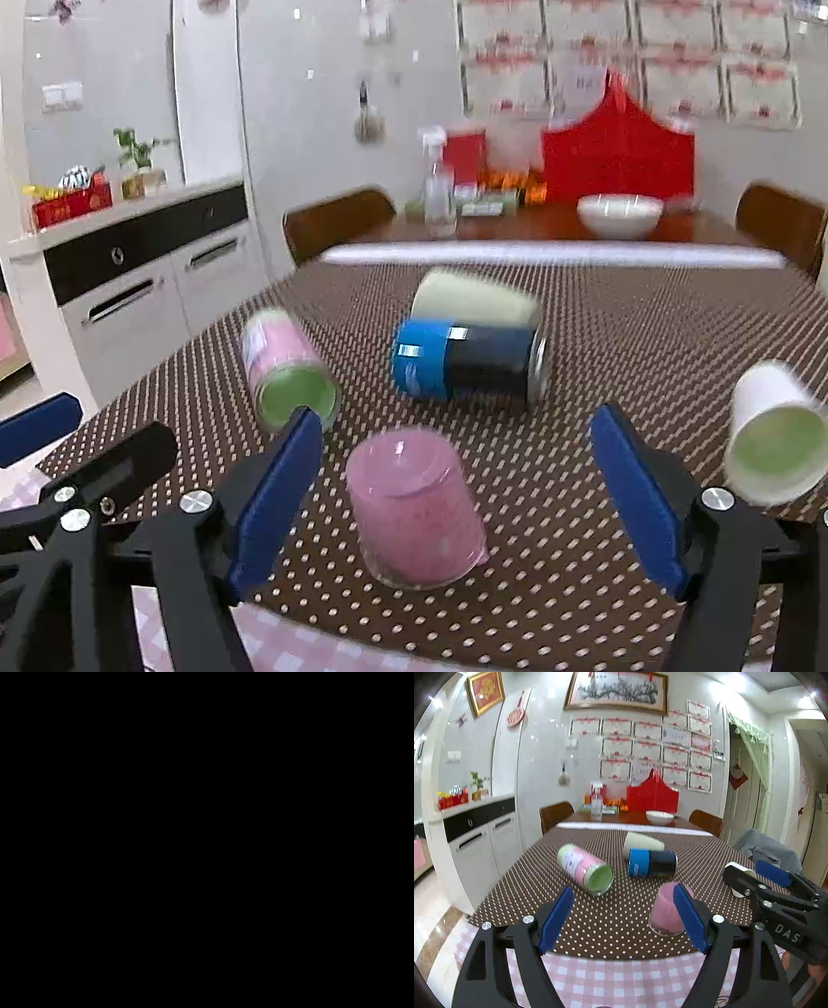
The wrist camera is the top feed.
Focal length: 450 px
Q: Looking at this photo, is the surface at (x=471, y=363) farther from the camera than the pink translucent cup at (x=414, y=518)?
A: Yep.
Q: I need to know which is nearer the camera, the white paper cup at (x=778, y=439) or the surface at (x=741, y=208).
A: The white paper cup at (x=778, y=439).
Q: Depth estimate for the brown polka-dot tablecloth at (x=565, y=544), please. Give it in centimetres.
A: ~22.9 cm.
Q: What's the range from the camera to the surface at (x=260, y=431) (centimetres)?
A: ~36.1 cm.
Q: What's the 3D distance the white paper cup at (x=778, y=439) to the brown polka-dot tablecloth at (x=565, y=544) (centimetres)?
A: ~15.3 cm.
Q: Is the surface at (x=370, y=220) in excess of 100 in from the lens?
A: Nope.
